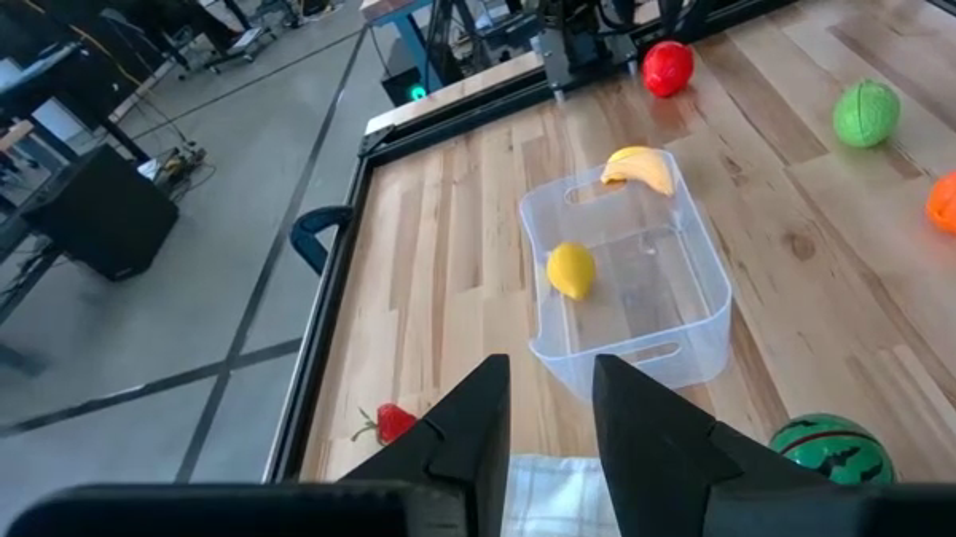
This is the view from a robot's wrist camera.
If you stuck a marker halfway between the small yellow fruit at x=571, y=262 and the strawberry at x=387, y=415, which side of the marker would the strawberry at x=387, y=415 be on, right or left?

Left.

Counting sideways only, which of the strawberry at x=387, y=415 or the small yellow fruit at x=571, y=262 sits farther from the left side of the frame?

The small yellow fruit.

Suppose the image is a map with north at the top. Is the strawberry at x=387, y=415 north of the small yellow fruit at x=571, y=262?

No.

